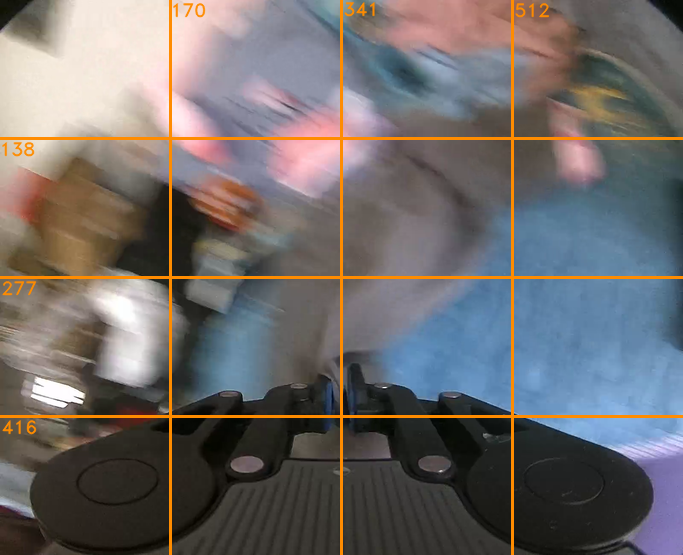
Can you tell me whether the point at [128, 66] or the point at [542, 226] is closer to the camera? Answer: The point at [542, 226].
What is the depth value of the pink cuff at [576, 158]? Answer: 229 mm.
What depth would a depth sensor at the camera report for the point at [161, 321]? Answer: 897 mm.
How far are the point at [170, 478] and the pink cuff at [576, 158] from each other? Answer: 365 mm.
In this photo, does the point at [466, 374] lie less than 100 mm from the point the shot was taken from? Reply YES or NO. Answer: NO.
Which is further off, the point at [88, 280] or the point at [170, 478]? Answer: The point at [88, 280].
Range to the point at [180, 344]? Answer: 871 mm.
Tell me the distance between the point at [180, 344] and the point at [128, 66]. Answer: 1069 mm.
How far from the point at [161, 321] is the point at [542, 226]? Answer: 1019 mm.
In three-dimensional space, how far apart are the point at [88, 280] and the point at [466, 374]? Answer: 1577 mm.
